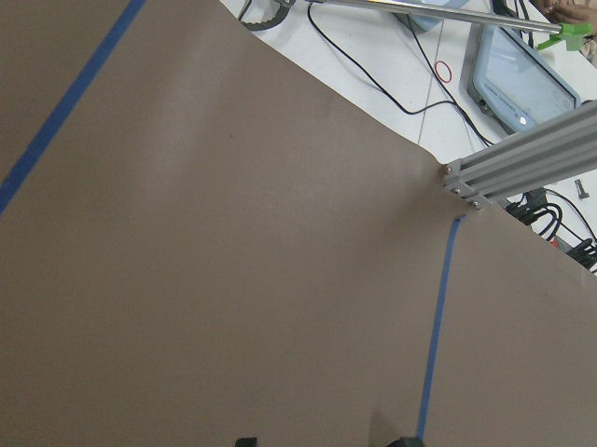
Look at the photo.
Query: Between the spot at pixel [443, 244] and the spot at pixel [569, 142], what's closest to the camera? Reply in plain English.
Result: Of the spot at pixel [569, 142] and the spot at pixel [443, 244], the one nearer the lens is the spot at pixel [569, 142].
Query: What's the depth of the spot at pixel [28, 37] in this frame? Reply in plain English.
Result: From where the picture was taken, the spot at pixel [28, 37] is about 31.8 cm away.
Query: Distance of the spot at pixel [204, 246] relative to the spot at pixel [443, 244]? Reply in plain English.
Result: Measured point to point, the spot at pixel [443, 244] and the spot at pixel [204, 246] are 28.0 cm apart.
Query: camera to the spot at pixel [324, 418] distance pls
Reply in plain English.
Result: The scene depth at the spot at pixel [324, 418] is 36.4 cm.
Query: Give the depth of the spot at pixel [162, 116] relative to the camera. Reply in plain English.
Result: The distance from the camera to the spot at pixel [162, 116] comes out to 35.7 cm.
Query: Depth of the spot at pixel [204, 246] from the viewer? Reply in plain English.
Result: The camera sees the spot at pixel [204, 246] at a depth of 34.8 cm.
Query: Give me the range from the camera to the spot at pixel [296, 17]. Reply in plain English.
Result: The spot at pixel [296, 17] is at a depth of 60.8 cm.
